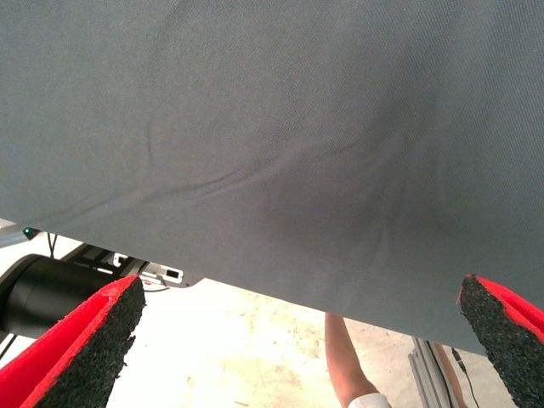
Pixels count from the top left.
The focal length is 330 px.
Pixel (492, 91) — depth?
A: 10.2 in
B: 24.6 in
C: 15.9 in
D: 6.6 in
D
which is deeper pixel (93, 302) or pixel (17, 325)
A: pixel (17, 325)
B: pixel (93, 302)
A
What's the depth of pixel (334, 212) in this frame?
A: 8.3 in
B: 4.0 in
A
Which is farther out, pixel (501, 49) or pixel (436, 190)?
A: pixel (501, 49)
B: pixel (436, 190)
B
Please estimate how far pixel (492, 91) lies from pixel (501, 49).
0.8 in.
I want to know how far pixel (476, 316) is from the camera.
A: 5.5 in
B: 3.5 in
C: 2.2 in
B
